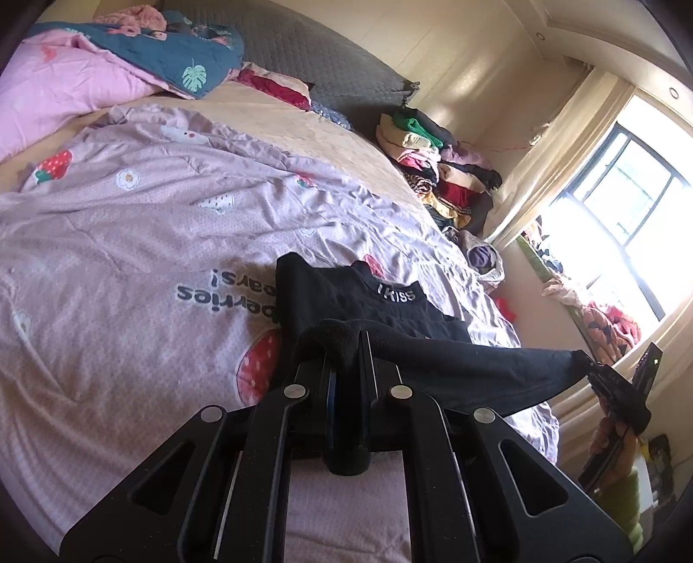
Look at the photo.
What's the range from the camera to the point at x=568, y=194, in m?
The point at x=568, y=194 sits about 1.626 metres away.

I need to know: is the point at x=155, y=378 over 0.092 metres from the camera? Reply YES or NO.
YES.

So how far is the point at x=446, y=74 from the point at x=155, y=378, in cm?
They're about 257.9 centimetres apart.

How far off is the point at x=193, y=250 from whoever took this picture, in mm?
Looks like 252 millimetres.

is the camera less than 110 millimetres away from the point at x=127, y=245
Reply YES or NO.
NO.

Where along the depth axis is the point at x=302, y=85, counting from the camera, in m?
The depth is 1.321 metres.

